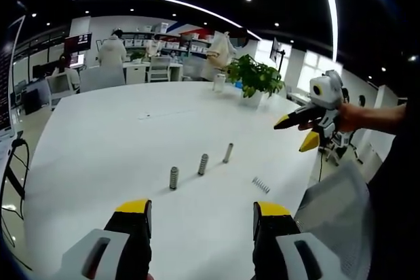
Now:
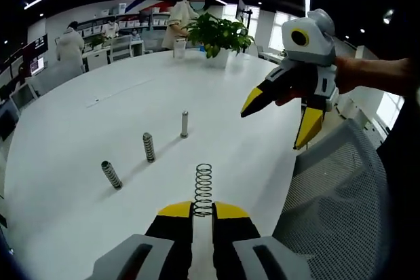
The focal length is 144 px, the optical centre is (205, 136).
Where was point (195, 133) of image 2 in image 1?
[234, 161]
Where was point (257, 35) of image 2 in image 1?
[287, 74]
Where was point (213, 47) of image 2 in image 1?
[250, 88]
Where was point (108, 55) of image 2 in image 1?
[147, 71]
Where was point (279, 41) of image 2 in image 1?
[307, 81]
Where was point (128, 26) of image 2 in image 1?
[168, 47]
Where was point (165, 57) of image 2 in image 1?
[205, 88]
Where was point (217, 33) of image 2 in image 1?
[255, 77]
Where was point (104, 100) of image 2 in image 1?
[155, 117]
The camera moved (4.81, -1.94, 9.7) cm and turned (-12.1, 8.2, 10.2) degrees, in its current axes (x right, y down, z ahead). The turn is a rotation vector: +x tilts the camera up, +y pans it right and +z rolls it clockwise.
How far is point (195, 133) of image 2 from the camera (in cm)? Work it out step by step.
In image 1: (234, 161)
Lens distortion: small
Without the rotation = (234, 161) rotated by (12.1, -8.2, -10.2) degrees = (214, 127)
Shift in x = 214 - 195 = 19 px
Pixels from centre = 214 - 205 = 9 px
Depth = (focal length * move right - pixels from centre * move ahead) / shift = (144 * 4.81 - 9 * 9.7) / 19 = (692.64 - 87.3) / 19 = 605.34 / 19 = 31.9 cm
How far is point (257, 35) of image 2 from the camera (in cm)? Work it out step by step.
In image 1: (287, 74)
Lens distortion: too large to triangulate
Estimated depth: about 417.2 cm
